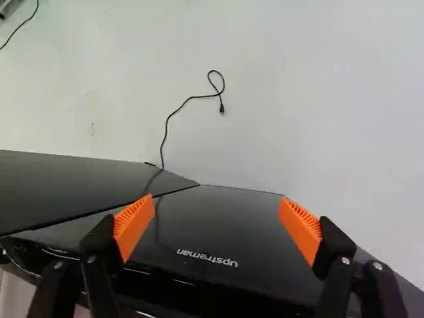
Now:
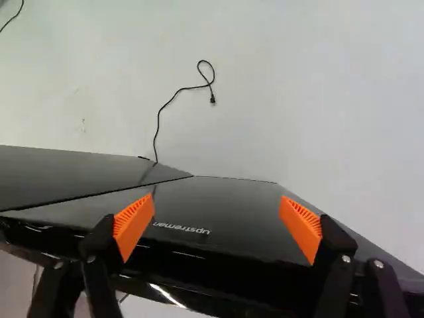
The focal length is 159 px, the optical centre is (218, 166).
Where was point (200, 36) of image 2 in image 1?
[211, 47]
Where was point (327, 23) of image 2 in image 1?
[338, 37]
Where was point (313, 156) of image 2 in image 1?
[322, 169]
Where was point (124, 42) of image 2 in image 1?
[136, 49]
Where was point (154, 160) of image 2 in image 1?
[160, 167]
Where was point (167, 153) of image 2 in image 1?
[175, 160]
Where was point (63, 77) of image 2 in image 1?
[74, 82]
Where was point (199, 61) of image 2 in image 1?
[210, 71]
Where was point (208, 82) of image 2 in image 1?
[218, 92]
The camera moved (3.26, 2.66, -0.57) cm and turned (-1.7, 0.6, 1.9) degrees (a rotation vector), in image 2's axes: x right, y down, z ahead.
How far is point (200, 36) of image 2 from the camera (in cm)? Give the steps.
Match in image 1: (211, 47)
Lens distortion: small
Corrected for the turn = (211, 47) rotated by (1.7, -0.6, -1.9) degrees = (205, 40)
Parallax in x = 205 - 200 = 5 px, too small to triangulate
Depth ≈ 97.8 cm
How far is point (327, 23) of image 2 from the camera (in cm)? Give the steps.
Match in image 1: (338, 37)
Lens distortion: too large to triangulate
Depth ≈ 84.4 cm
